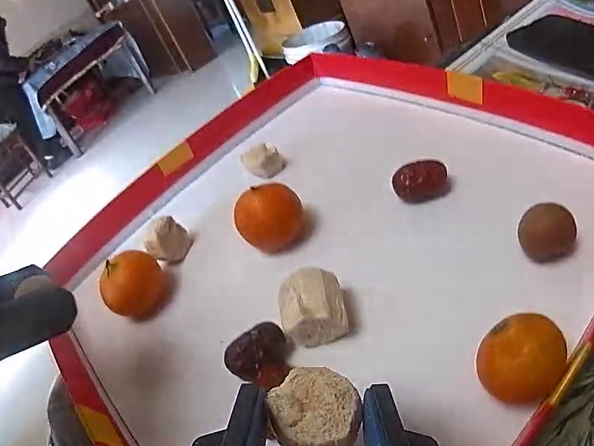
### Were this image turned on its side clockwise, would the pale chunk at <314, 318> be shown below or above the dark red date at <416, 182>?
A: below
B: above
B: above

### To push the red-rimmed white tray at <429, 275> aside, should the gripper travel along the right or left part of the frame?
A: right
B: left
A: right

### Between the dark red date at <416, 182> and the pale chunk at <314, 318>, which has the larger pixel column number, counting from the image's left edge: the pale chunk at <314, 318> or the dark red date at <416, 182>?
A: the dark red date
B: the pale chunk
A: the dark red date

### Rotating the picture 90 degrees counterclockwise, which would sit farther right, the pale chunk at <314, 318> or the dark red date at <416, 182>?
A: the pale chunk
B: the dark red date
A: the pale chunk

